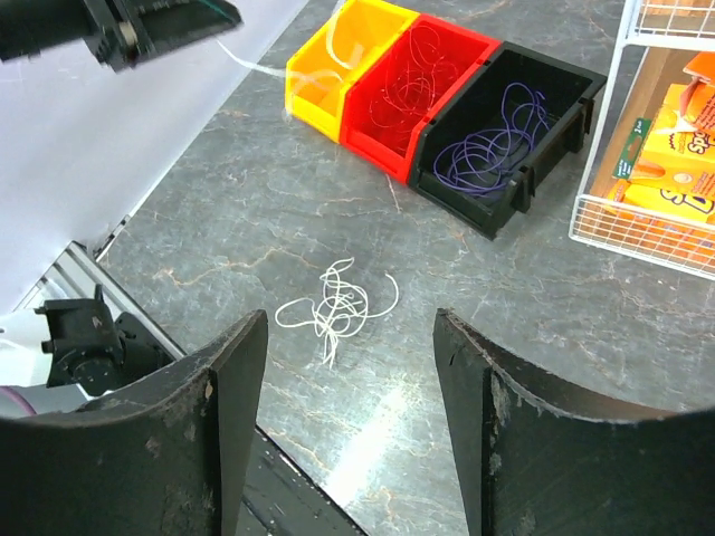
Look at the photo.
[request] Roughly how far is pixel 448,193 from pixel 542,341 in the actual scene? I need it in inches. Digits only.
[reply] 6.8
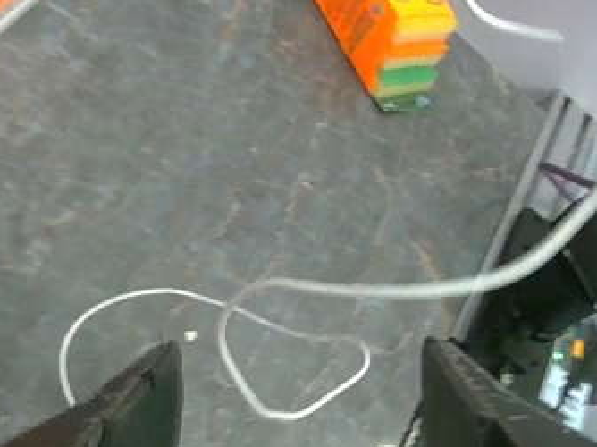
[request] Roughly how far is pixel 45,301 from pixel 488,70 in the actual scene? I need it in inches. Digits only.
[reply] 20.1
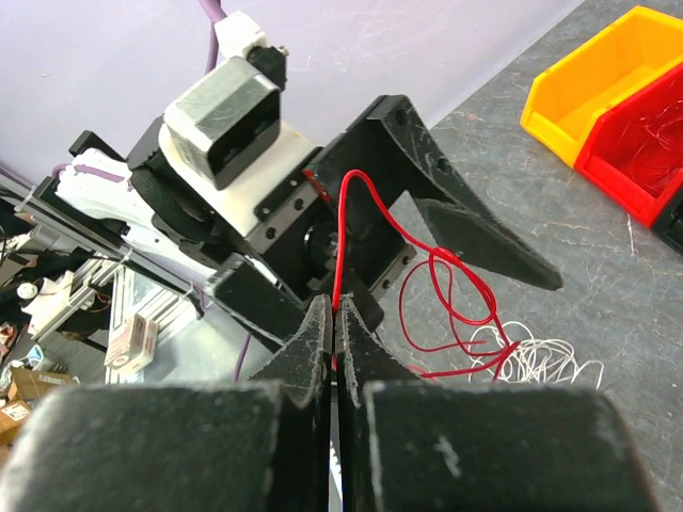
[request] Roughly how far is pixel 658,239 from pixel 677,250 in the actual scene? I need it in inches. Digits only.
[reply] 1.6
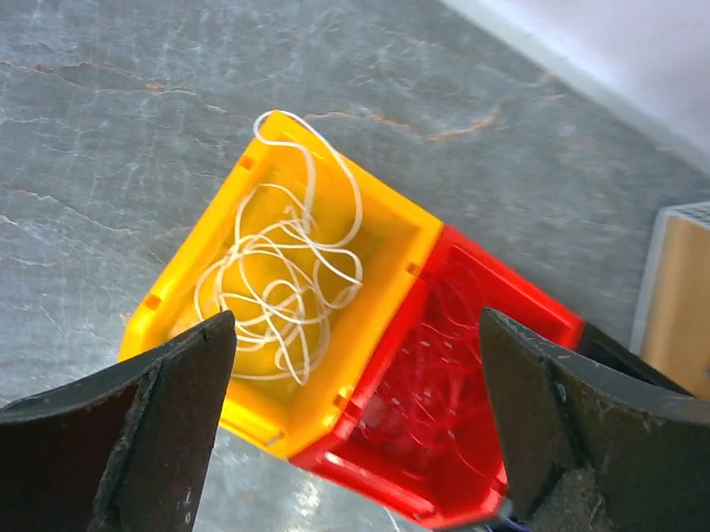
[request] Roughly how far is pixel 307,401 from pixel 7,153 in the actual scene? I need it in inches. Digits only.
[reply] 9.7
